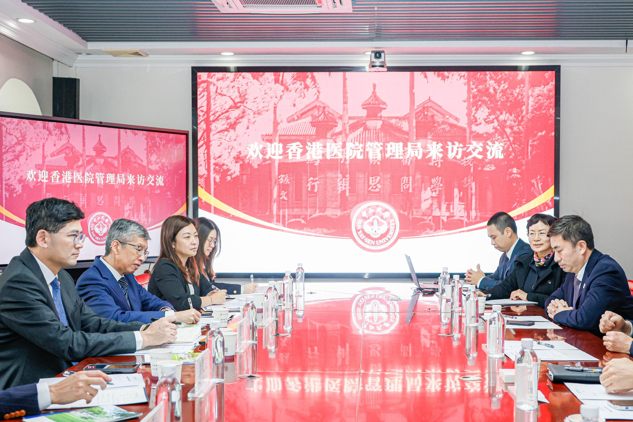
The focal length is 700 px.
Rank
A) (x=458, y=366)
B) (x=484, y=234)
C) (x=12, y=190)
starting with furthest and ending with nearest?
(x=484, y=234)
(x=12, y=190)
(x=458, y=366)

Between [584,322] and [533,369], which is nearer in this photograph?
[533,369]

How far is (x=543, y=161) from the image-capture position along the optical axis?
6.80m

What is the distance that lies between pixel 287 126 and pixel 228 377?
15.7 feet

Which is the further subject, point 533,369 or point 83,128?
point 83,128

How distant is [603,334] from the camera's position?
3.37 metres

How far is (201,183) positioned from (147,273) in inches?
43.4

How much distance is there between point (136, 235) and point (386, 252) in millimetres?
3556

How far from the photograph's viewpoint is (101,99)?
7.22m

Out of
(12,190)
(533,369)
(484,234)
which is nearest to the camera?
(533,369)

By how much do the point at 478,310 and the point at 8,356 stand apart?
6.95 feet

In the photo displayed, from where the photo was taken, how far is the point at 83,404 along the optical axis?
2.01m

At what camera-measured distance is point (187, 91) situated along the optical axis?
23.5 ft

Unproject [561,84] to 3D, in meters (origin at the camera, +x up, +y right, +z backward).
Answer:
(1.25, 2.41, -6.84)

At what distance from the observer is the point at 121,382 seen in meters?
2.30

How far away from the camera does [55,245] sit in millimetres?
2859

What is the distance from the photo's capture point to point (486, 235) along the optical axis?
6.85m

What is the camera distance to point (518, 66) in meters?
6.82

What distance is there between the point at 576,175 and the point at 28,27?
204 inches

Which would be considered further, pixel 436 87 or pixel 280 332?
pixel 436 87

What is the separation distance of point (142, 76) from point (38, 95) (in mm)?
993

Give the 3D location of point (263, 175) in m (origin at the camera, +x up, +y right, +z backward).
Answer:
(0.35, -0.52, -7.01)

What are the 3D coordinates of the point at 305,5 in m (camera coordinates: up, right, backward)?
(1.30, -0.07, -4.52)
